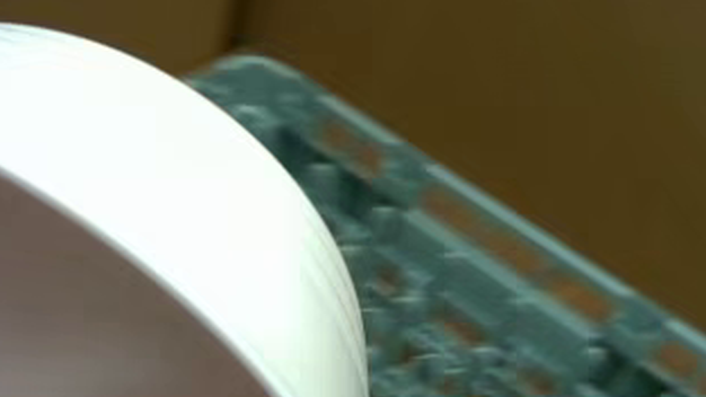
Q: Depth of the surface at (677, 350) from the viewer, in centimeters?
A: 46.6
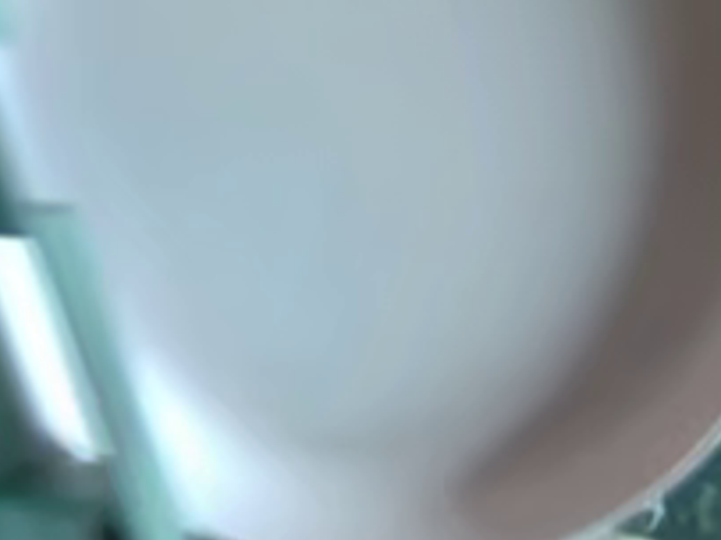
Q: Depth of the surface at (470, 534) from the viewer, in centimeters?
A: 28.5
